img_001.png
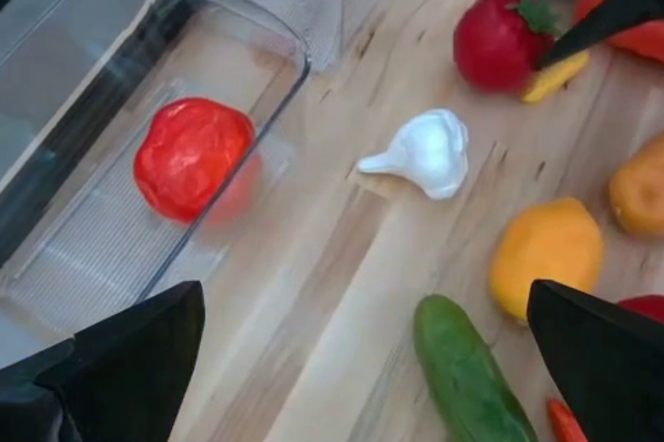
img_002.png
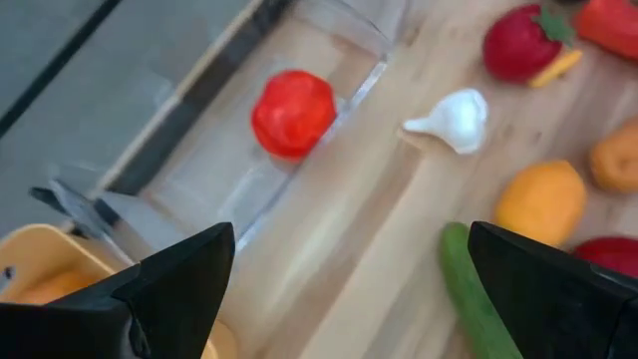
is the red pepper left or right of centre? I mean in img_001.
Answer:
right
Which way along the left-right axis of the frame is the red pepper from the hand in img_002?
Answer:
right
